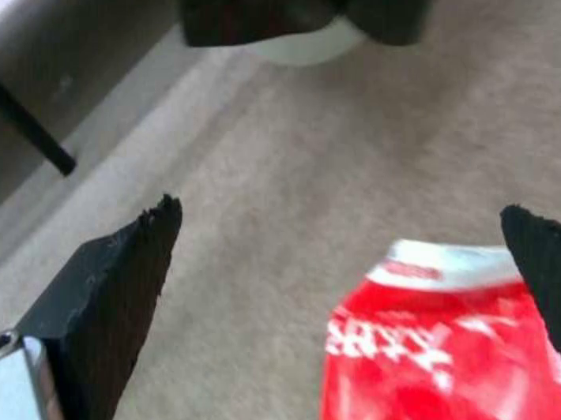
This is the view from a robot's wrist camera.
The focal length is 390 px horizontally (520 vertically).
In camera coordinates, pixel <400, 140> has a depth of 33.1 centimetres.
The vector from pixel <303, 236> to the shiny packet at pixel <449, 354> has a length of 15.4 centimetres.
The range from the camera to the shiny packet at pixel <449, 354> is 20.7 centimetres.
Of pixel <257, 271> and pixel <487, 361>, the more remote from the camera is pixel <257, 271>.
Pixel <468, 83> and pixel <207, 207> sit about 27.2 centimetres from each other.
